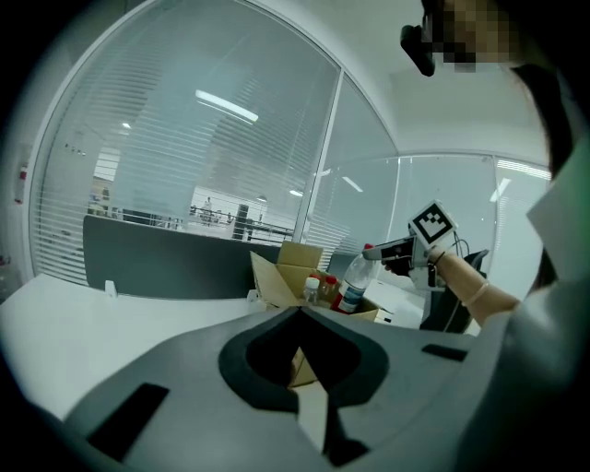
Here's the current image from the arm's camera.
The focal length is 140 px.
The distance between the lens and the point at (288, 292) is 27.6 cm.
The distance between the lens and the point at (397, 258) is 24.0 cm.
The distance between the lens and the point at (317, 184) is 68.7 cm.
